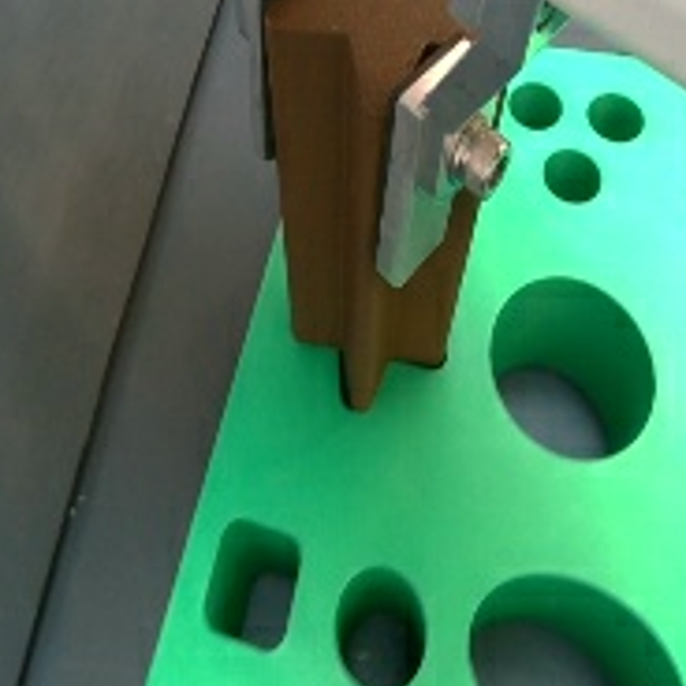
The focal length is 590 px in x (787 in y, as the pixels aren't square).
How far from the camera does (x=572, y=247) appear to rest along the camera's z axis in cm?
21.8

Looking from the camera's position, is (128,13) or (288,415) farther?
(128,13)

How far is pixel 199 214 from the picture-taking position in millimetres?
301

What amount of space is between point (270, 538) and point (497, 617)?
80 millimetres

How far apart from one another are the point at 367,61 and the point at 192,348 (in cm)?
17.2

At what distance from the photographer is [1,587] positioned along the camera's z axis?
21.4 cm

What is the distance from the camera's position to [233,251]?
0.950 feet

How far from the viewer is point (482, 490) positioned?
185mm

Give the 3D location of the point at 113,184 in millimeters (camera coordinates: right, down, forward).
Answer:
(-114, -59, 281)

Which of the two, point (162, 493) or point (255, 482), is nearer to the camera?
point (255, 482)

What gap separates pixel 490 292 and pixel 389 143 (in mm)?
100

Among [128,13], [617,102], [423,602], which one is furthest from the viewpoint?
[128,13]

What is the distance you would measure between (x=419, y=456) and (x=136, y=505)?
12.4 centimetres

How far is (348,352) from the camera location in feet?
0.60

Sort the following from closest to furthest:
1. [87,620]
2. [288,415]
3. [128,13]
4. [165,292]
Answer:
[288,415], [87,620], [165,292], [128,13]

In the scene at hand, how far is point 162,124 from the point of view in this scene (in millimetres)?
311

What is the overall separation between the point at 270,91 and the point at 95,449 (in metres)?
0.16

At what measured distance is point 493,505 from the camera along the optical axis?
0.601ft

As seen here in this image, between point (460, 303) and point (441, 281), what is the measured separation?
4.2 cm

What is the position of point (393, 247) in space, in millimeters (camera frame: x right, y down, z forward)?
(12, -17, 136)

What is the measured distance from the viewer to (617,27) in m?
0.07

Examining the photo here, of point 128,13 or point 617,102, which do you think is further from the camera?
point 128,13

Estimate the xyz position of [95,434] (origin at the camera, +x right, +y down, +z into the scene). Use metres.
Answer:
(-0.111, 0.031, 0.256)
